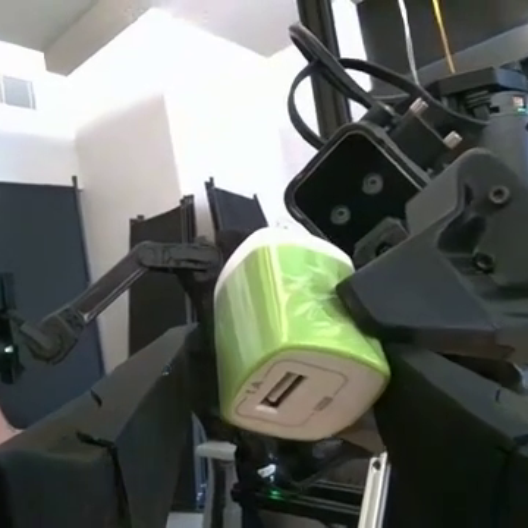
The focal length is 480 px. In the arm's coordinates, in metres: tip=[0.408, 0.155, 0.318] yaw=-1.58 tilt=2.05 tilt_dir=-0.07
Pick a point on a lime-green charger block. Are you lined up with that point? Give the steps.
Lime-green charger block: at (301, 365)
Spot straight below the gripper: (285, 347)
Error right in the picture: about 0.002 m
Error up in the picture: about -0.015 m
Picture right, in the arm's axes = (cos(yaw), sin(yaw)) = (cos(-1.58), sin(-1.58)) = (-0.009, -1.000)
Picture up, in the arm's axes = (-sin(yaw), cos(yaw)) = (1.000, -0.009)
Move = error right * picture right + error up * picture up = 0.002 * (-0.009, -1.000) + (-0.015) * (1.000, -0.009) = (-0.015, -0.002) m
Goal = tip + move = (0.408, 0.155) + (-0.015, -0.002) = (0.393, 0.153) m
Distance to move = sqrt((-0.015)^2 + (-0.002)^2) = 0.015 m
Lined up (within 0.02 m)? 0.015 < 0.02, so yes
